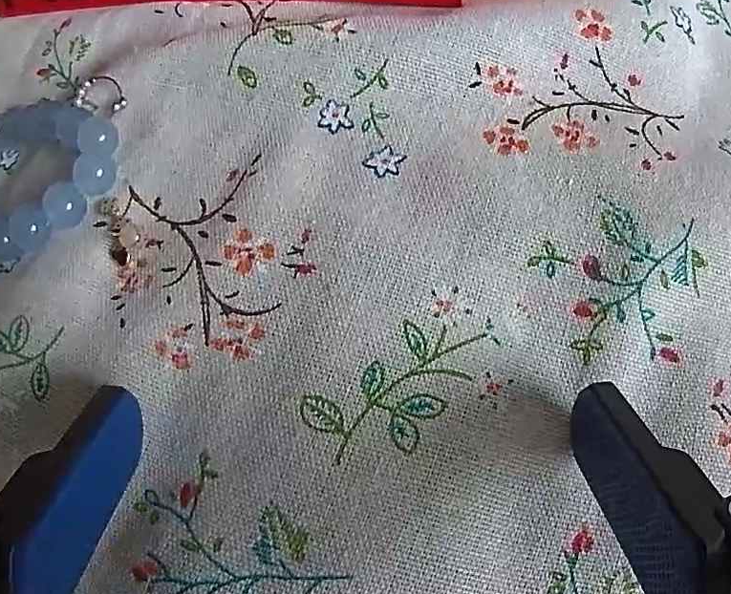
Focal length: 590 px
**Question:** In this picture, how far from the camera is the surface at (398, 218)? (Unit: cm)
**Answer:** 14 centimetres from the camera.

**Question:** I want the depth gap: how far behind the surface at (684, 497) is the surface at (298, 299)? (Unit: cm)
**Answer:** Around 5 centimetres deeper.

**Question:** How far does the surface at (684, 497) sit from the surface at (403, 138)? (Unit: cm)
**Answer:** Somewhere around 11 centimetres.

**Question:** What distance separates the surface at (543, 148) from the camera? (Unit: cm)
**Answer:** I'd estimate 14 centimetres.

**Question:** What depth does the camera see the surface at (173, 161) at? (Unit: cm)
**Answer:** The depth is 14 centimetres.

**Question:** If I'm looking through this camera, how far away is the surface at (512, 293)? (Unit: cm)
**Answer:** The camera is 13 centimetres from the surface at (512, 293).

